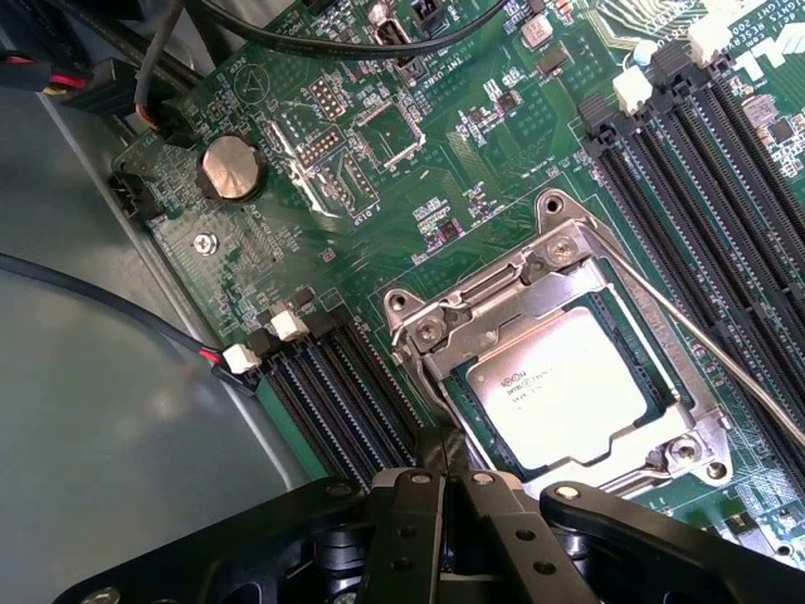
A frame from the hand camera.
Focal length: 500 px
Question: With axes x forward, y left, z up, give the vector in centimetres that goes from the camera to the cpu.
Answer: (14.6, -5.0, -2.2)

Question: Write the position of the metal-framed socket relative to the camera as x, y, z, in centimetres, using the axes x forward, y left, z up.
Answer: (14.3, -4.3, 1.5)

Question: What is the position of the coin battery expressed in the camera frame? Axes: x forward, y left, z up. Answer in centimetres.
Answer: (16.0, 5.5, 4.5)

